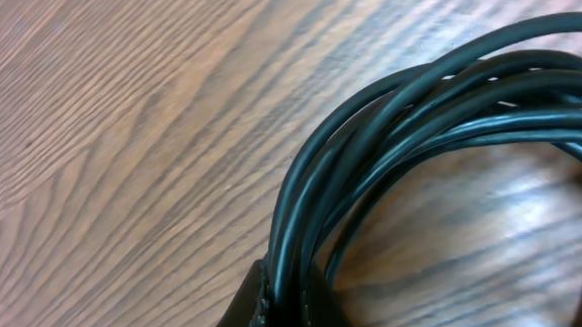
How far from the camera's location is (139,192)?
0.171 metres

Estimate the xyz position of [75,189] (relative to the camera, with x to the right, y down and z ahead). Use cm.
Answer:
(-12.4, 1.5, 18.9)

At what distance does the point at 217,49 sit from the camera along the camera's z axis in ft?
0.520

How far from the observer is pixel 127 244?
0.172 metres

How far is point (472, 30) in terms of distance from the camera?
119mm

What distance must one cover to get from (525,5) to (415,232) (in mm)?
89

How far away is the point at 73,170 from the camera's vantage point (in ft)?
0.626

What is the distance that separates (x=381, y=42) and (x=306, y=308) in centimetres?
10.5

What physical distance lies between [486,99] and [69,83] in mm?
217

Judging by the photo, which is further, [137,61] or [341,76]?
[137,61]

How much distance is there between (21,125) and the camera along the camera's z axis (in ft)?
0.692

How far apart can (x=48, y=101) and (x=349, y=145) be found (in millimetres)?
207

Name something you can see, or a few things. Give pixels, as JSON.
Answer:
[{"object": "cables", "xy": [423, 101]}]

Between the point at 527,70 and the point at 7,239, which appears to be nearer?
the point at 527,70

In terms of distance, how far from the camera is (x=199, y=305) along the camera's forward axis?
0.154m

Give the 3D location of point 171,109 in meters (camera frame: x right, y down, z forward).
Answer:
(-0.060, -0.027, 0.167)

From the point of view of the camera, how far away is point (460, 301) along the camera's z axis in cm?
11.5

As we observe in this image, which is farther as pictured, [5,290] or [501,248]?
[5,290]
